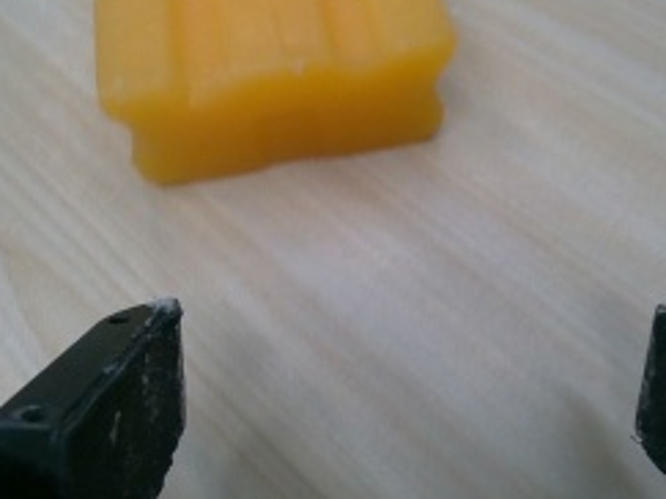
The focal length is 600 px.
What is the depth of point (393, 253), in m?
0.13
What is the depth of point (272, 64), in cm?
12.0
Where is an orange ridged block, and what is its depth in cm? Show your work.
Position in the image: (269, 58)
Endpoints: (97, 71), (439, 71)
Size in pixels = 439 − 97 = 342 px
Real size ≈ 7.0 cm
Depth = focal length × real size ÷ size in pixels = 600 × 7.0 ÷ 342 = 12.3 cm
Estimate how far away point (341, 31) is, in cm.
12.4
